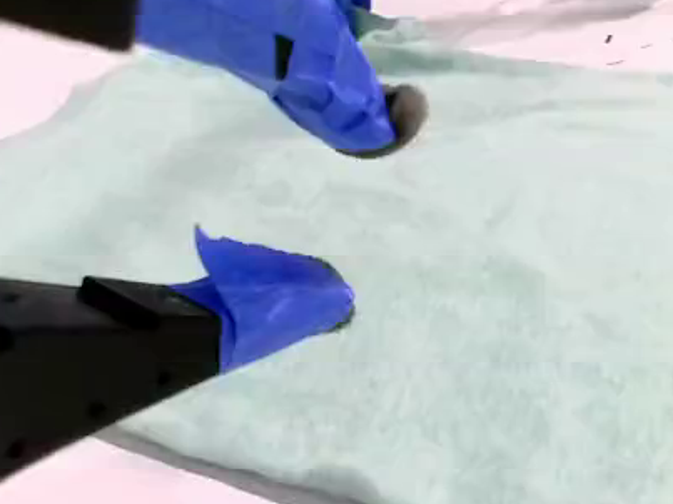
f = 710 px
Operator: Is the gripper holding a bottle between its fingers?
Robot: No, it isn't.
Operator: Guess how far pixel (x=74, y=117) is from the lens. Use m.
Robot: Maybe 0.303m.
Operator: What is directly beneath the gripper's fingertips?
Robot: A pale green cloth.
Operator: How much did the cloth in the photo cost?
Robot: The photo can't show what the cloth cost.
Operator: Which one is farther, camera-wise: pixel (x=50, y=65) or the cloth @ (x=573, y=274)?
Robot: Pixel (x=50, y=65) lies farther out.
Operator: what is distance of pixel (x=448, y=262) to the camera
Use m.
Robot: Depth: 0.187m.
